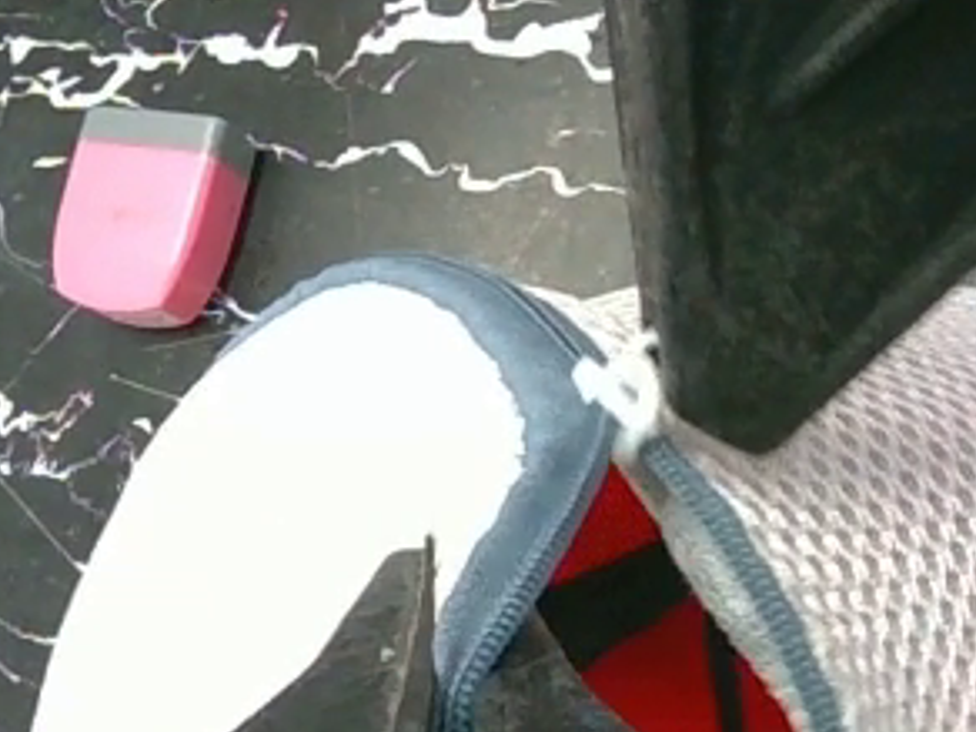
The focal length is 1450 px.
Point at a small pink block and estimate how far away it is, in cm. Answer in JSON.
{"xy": [162, 168], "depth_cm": 35.9}
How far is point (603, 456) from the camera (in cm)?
13.2
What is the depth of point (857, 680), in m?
0.14
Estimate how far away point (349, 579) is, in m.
0.16
